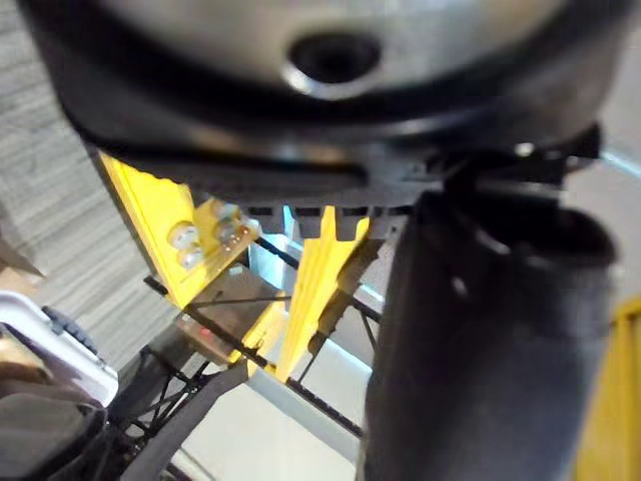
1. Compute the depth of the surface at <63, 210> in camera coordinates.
Approximately 87.4 centimetres.
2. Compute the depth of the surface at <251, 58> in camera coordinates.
Approximately 4.2 centimetres.
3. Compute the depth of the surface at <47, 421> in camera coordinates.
Approximately 39.9 centimetres.
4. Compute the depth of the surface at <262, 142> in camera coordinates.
Approximately 5.0 centimetres.
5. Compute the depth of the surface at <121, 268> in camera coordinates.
Approximately 120.5 centimetres.
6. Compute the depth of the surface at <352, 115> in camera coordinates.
Approximately 4.6 centimetres.
